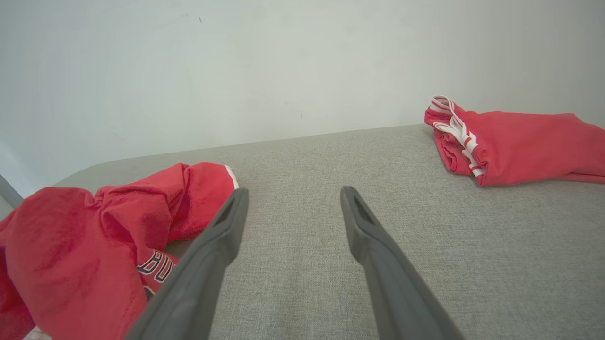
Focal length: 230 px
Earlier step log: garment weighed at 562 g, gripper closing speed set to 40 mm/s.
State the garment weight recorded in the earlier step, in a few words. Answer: 562 g
How far is the folded garment @ [515, 141] from where the picture was taken? Answer in cm. Answer: About 24.3 centimeters from the camera.
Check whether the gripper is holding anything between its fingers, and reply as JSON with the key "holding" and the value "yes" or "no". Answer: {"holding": "no"}
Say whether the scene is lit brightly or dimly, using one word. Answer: Brightly
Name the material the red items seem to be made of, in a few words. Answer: Soft woven or knit fabric
